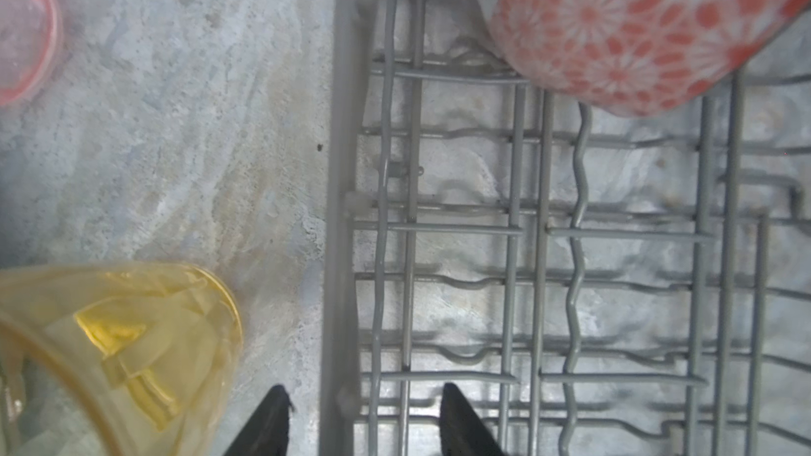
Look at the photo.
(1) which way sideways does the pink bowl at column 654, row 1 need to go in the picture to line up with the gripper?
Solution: left
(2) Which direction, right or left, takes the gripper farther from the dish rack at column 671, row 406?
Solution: left
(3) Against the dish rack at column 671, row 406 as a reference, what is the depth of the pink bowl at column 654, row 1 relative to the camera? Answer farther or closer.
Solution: closer
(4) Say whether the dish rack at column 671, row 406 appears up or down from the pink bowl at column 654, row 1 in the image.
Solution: down
